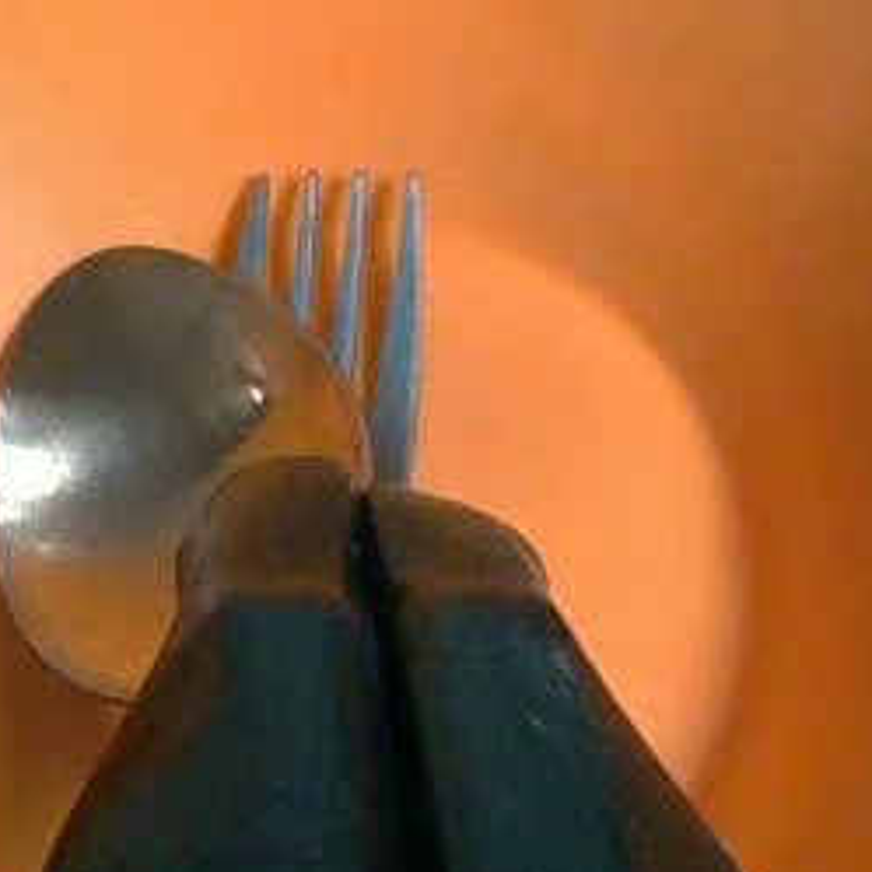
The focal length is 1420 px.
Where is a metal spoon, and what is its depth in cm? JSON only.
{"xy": [124, 457], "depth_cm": 15.7}
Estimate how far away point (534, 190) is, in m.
0.149
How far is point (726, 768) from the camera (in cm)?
13.7
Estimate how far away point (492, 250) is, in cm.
15.1
